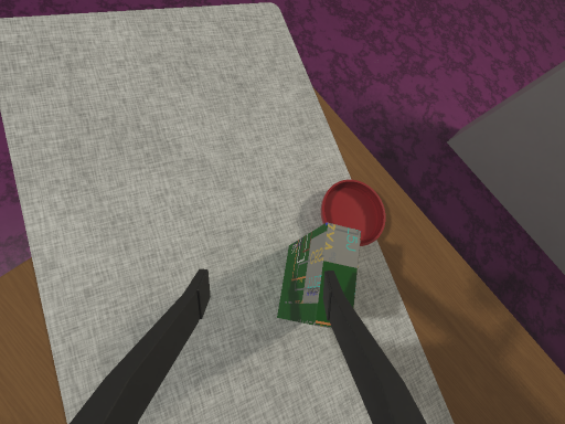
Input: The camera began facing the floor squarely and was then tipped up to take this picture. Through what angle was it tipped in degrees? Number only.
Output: 22
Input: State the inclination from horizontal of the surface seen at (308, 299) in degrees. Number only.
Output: 90
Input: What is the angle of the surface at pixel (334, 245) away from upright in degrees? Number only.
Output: 90
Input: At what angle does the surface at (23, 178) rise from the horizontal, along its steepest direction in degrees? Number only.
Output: 0
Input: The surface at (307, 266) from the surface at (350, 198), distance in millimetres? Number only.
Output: 137
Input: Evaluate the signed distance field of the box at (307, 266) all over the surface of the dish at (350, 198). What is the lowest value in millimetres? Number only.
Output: 22
